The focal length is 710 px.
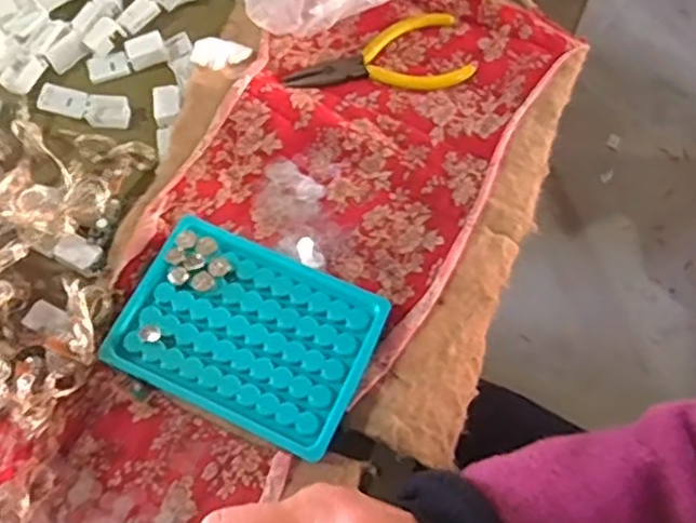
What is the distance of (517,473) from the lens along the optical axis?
0.342 meters

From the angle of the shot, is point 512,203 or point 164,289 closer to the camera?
point 164,289

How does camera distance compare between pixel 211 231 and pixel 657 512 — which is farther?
pixel 211 231

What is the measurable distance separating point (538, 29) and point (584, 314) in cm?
73.3

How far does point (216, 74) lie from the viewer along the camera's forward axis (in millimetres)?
441

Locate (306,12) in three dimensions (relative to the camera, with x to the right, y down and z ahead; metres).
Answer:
(-0.027, -0.163, 0.465)

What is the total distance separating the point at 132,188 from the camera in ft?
1.481

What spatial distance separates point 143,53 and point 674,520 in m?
0.416

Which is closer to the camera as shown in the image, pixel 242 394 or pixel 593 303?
pixel 242 394

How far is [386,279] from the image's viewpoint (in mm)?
424

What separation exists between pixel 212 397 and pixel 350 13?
277 millimetres

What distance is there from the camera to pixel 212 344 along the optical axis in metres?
0.389

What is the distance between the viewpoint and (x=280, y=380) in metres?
0.382

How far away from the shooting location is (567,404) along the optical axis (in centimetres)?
107.1

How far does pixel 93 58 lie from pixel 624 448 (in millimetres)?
409

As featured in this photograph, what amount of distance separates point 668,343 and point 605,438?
2.810 feet

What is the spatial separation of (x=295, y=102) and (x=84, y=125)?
0.458 ft

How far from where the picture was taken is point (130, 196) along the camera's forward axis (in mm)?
451

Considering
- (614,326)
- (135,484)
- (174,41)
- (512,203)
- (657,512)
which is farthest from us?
(614,326)

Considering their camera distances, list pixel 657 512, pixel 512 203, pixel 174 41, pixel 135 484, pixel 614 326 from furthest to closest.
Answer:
pixel 614 326
pixel 174 41
pixel 512 203
pixel 135 484
pixel 657 512

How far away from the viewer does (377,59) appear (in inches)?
19.03

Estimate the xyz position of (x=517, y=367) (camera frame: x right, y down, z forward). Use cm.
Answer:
(25.9, 16.3, 109.1)

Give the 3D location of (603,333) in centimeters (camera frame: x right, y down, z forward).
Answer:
(40.4, 11.4, 112.7)
